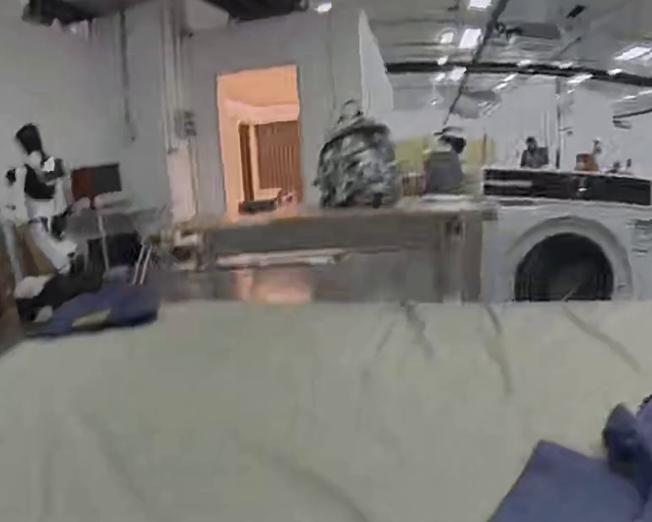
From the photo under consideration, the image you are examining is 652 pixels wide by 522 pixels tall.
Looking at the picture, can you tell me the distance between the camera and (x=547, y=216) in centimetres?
140.8

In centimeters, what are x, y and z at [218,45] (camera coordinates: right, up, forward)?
(-147.8, 306.9, 637.0)

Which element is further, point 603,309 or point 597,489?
point 603,309

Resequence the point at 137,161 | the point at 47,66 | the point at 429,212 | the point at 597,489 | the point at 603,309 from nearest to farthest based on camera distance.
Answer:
the point at 597,489 < the point at 603,309 < the point at 429,212 < the point at 47,66 < the point at 137,161

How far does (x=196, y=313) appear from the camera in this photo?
1.00 metres

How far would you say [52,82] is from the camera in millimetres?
4956

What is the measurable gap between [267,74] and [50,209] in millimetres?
3932

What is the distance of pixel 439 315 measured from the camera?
0.89 metres

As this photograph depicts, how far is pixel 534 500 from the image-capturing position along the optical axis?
0.35 metres

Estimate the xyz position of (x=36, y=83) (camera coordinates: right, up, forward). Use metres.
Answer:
(-3.197, 2.172, 4.710)

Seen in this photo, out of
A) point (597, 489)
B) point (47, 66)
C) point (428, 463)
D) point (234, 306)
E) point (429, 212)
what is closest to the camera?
point (597, 489)

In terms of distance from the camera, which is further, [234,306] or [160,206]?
[160,206]

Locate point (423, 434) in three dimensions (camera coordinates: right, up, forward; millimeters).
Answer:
(105, -182, 482)

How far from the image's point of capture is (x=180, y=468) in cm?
43.8

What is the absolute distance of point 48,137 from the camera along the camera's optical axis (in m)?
4.88

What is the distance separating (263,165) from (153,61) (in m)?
2.08

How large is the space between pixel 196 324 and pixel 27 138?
330.2 centimetres

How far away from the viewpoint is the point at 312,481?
409 mm

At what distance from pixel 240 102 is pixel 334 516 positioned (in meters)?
6.84

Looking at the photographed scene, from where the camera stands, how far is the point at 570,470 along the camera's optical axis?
1.265ft

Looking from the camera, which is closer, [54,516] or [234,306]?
[54,516]

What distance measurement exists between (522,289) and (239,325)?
39.30 inches

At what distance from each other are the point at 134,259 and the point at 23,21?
10.480ft
